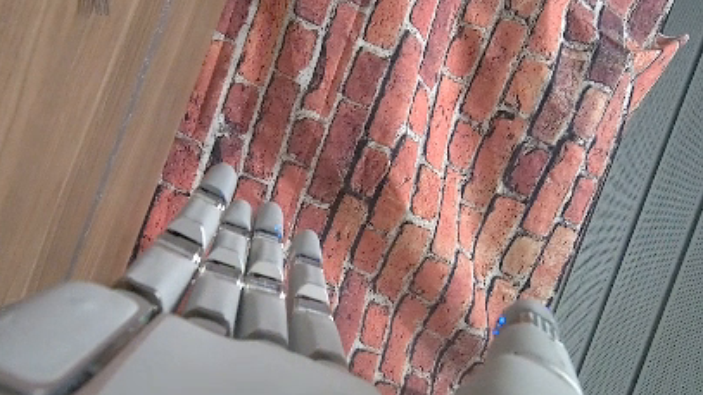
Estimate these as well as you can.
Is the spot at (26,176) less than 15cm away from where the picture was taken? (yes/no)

no

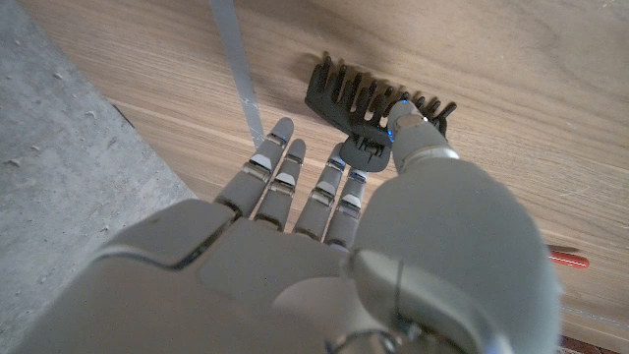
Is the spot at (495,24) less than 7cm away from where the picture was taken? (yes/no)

no

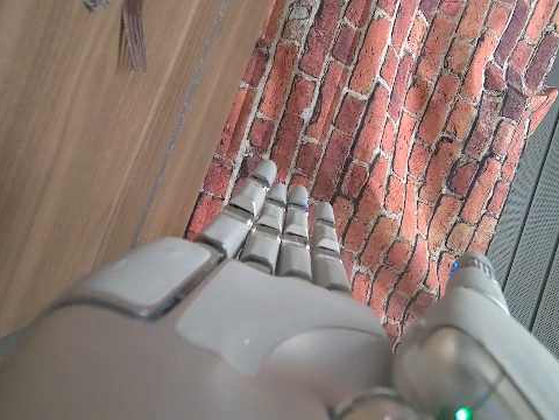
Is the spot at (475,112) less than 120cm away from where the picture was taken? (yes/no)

yes

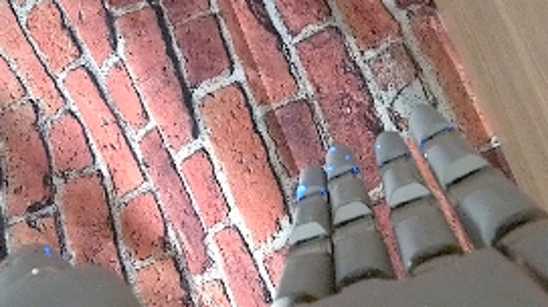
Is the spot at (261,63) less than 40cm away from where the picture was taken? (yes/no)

no

